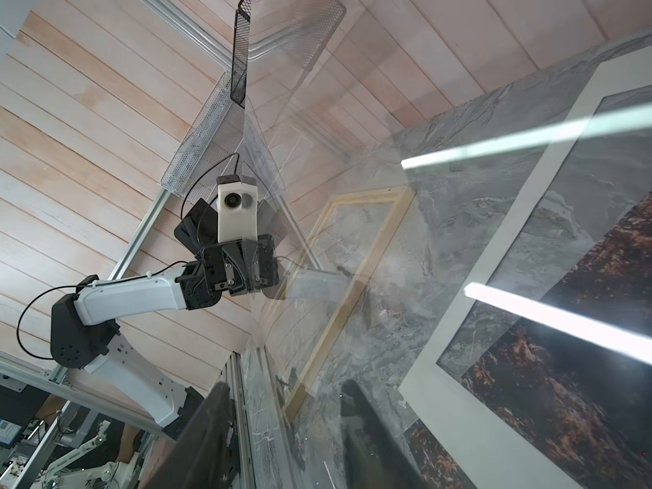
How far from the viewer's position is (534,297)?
0.899ft

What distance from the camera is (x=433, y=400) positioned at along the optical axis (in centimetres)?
29.0

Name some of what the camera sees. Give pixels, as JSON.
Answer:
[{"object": "clear pane", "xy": [420, 253]}]

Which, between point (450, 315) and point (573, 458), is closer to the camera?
point (573, 458)

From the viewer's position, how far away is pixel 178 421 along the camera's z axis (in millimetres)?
514

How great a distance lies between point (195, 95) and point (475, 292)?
2.777 ft

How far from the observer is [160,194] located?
731 millimetres

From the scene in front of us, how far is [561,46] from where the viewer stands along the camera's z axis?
383 millimetres

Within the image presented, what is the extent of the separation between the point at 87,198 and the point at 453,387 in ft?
3.067

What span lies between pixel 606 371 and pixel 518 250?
4.68 inches

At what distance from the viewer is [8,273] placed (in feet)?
2.075

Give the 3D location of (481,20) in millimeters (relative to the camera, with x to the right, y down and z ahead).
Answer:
(210, -291, 411)

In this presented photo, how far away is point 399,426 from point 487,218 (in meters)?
0.242

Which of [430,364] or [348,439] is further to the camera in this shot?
[430,364]

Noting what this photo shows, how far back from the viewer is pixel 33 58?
23.80 inches

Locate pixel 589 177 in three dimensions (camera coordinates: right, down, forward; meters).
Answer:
(0.236, -0.058, 0.290)

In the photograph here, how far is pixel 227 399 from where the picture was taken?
3.24 inches

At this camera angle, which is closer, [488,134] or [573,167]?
[573,167]
